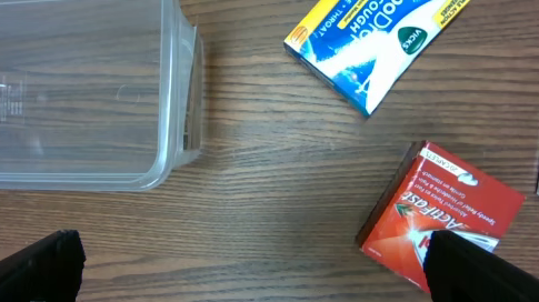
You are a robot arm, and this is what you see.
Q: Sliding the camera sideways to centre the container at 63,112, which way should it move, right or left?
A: left
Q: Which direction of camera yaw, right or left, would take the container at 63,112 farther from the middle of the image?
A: right
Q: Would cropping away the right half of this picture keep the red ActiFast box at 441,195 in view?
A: no
